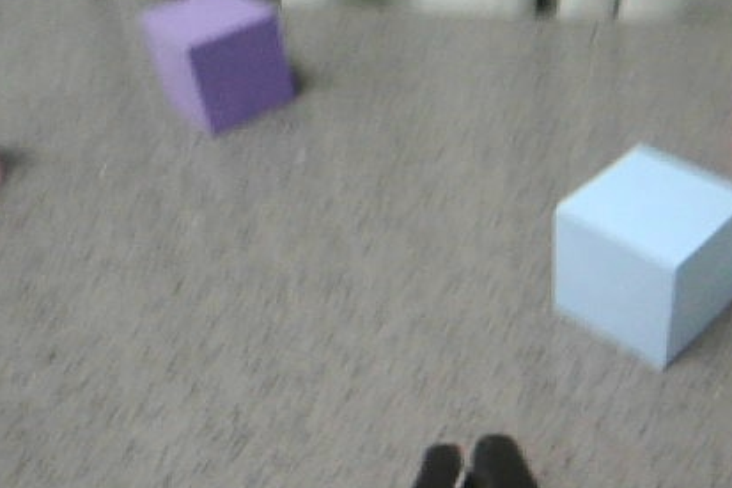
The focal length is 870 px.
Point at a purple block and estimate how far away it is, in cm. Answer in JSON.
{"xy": [217, 48], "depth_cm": 49.8}
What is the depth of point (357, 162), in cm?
49.8
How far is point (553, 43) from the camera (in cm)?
59.4
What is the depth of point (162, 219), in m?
0.466
